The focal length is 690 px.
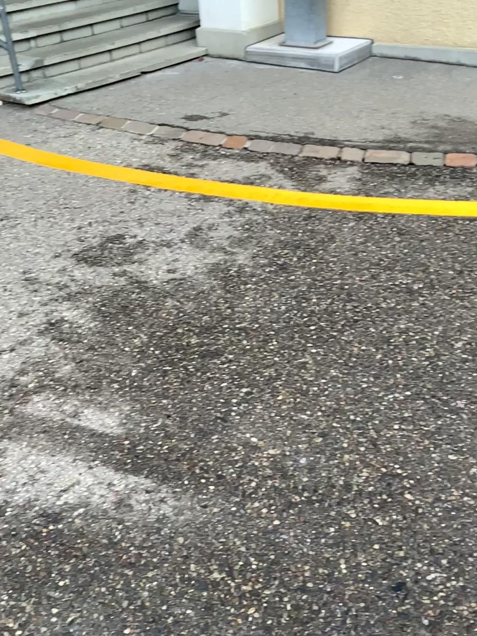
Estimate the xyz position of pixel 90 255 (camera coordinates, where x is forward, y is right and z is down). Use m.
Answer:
(2.99, -0.64, -0.27)

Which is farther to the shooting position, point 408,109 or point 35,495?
point 408,109

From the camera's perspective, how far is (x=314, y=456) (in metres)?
1.96

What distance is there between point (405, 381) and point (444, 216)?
126 centimetres

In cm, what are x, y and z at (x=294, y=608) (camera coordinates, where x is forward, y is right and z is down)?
(157, 13, 67)

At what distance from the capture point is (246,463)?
1951 millimetres

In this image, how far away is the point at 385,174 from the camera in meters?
3.60

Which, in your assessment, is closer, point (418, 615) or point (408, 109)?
point (418, 615)

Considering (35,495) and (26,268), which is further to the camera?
(26,268)

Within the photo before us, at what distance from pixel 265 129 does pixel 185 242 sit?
1.45m

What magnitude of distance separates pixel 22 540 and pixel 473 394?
138 centimetres

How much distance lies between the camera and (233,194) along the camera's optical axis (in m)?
3.49

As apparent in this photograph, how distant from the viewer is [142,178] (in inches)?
144

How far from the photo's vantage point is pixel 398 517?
176 cm

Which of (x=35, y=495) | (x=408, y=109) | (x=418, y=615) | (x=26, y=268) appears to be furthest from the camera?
(x=408, y=109)

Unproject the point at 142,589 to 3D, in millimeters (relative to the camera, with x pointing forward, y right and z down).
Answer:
(1629, -226, 642)

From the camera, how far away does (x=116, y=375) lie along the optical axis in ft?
7.54

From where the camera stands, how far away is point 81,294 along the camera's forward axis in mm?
2724

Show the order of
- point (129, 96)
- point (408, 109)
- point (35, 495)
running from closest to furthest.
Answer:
point (35, 495), point (408, 109), point (129, 96)

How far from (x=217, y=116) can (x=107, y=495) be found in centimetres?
313

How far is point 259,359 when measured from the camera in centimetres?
234

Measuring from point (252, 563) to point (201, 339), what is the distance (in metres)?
0.95

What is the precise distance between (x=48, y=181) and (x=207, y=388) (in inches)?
78.0
